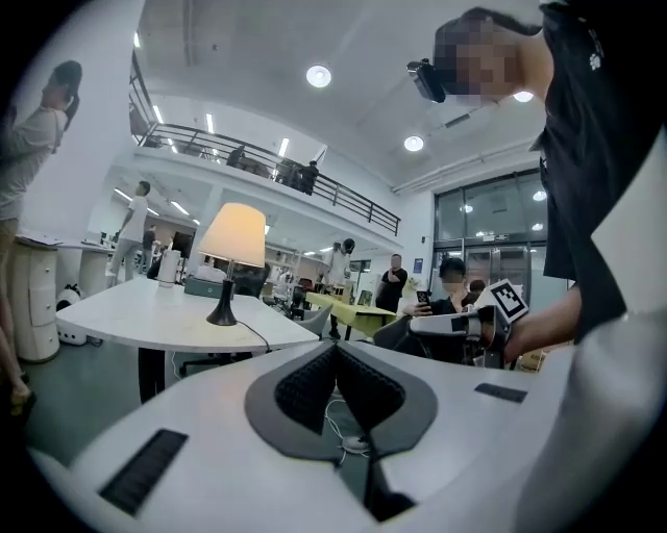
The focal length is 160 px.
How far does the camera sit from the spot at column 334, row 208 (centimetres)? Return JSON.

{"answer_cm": 377.4}

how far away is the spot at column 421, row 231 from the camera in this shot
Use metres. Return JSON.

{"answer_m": 4.424}

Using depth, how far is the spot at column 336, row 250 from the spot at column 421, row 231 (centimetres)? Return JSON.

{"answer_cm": 341.0}

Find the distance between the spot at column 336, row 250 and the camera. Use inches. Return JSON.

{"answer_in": 96.5}

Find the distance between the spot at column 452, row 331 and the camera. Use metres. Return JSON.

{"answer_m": 0.174}

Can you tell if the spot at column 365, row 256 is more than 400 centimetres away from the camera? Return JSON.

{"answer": true}

